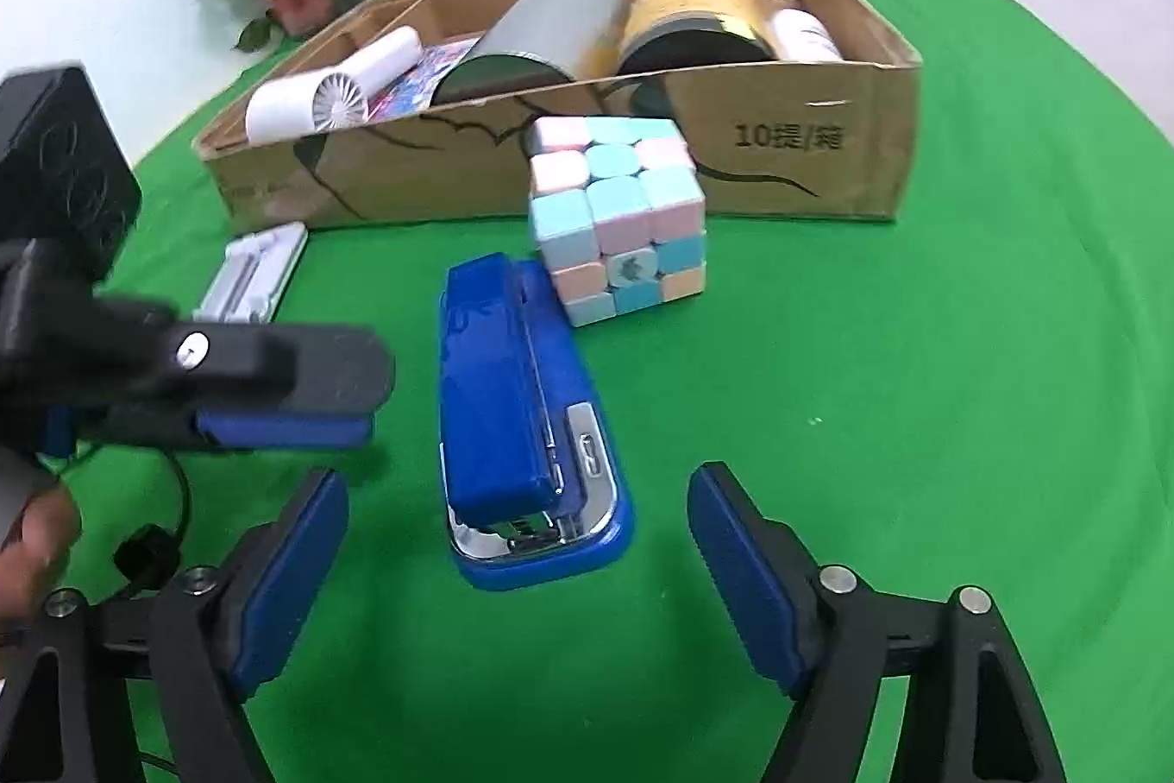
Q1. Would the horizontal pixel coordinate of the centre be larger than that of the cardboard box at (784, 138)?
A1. no

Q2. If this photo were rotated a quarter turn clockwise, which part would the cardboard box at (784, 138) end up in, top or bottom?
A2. bottom

